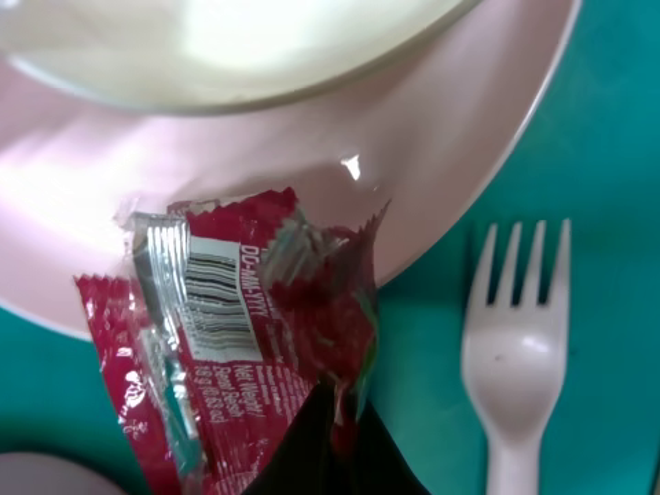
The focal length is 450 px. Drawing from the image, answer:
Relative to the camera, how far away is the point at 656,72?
0.316ft

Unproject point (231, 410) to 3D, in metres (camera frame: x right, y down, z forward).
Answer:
(-0.020, 0.034, 0.093)

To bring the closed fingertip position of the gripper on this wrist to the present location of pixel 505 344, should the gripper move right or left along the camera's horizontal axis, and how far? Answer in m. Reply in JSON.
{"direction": "right", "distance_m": 0.042}

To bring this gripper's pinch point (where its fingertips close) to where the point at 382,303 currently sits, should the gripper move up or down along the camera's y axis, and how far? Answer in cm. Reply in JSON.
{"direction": "up", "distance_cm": 1.9}

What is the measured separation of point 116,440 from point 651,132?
6.92 inches

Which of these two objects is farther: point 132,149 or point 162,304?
point 132,149

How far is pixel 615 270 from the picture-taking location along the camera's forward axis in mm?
107

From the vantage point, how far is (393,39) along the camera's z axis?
0.099m

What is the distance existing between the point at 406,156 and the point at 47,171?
0.323ft

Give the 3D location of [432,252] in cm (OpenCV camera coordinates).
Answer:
(2.6, 0.1, 11.3)

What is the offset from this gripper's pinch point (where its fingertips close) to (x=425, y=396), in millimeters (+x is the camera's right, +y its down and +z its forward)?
(25, 7, 27)

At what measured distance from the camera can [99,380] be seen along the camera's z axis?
0.143 meters

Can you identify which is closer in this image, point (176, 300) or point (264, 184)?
point (176, 300)

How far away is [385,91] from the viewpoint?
0.103m

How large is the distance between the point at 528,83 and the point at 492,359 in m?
0.065

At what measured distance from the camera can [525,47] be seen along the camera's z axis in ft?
0.294

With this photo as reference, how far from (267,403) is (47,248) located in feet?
0.263

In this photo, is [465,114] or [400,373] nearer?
[465,114]

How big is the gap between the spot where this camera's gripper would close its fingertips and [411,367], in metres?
0.034

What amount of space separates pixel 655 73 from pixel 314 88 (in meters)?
0.076

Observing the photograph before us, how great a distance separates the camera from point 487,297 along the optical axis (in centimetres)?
10.9

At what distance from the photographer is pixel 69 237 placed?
12.6cm

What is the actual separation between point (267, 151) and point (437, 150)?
0.136ft

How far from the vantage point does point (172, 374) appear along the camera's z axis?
0.094 m

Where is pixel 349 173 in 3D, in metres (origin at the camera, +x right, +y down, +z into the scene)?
(0.005, -0.018, 0.109)
